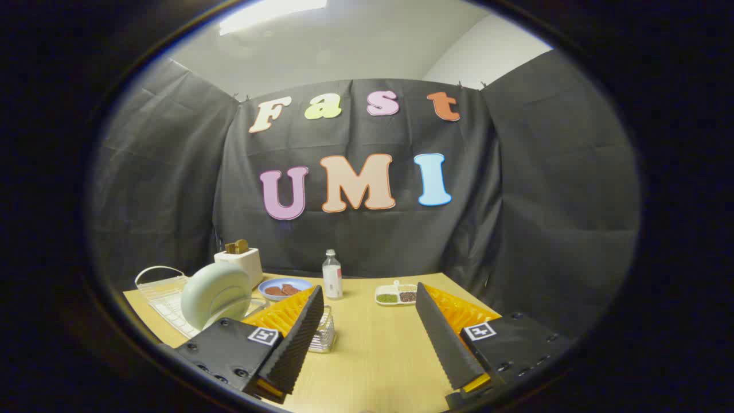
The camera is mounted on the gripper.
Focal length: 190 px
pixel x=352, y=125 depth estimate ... 0.954 meters.
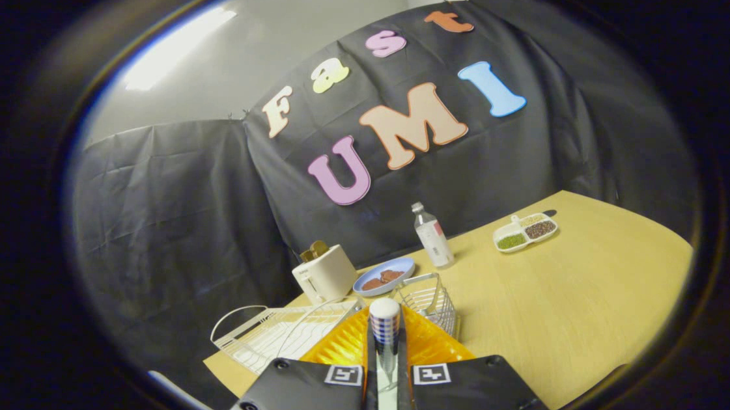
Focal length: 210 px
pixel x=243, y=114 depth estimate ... 1.313 meters.
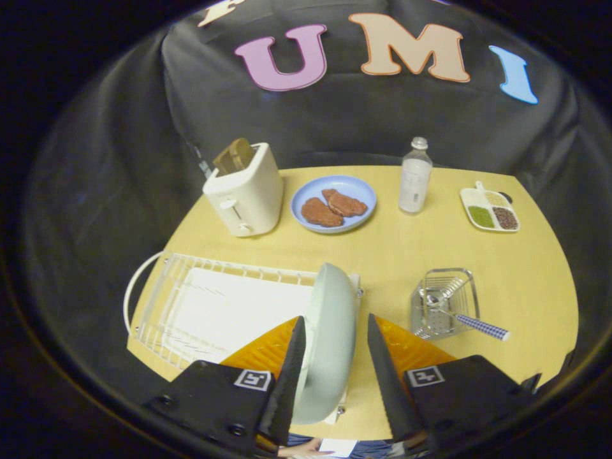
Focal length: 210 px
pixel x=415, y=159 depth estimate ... 0.345 meters.
